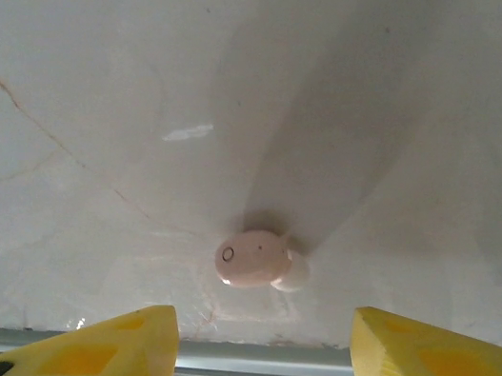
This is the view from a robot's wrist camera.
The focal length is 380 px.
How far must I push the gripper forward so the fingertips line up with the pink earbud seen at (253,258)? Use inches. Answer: 0.6
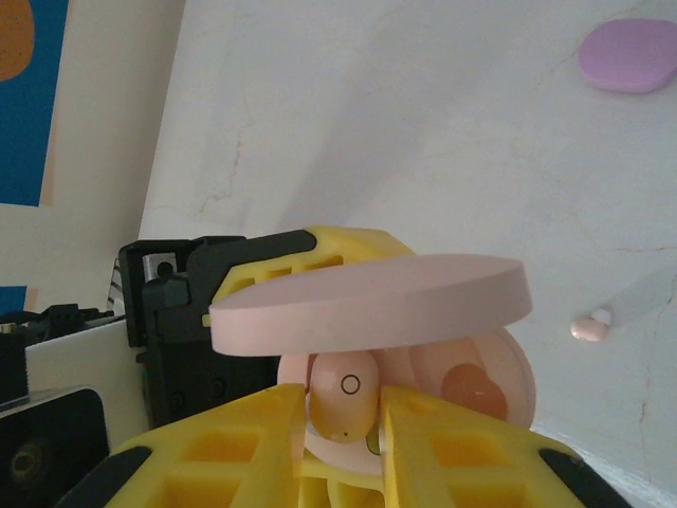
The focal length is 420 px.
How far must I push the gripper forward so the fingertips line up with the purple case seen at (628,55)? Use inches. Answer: 9.0
